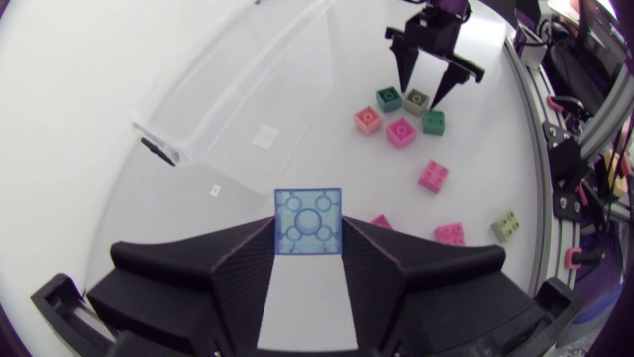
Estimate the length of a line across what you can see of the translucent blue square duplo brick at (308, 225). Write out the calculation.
True span ≈ 3.0 cm
Edges: (308, 189), (308, 254)
Span in pixels = 254 − 189 = 65 px
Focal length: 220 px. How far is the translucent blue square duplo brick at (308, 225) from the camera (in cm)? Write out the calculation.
Depth = focal length × true span / span in pixels = 220 × 3.0 / 65 = 10.2 cm
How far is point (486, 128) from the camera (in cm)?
27.2
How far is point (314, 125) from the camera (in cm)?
35.6
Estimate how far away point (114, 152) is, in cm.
44.3
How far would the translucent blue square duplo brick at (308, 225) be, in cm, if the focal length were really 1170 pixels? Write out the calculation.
Depth = focal length × true span / span in pixels = 1170 × 3.0 / 65 = 54.0 cm
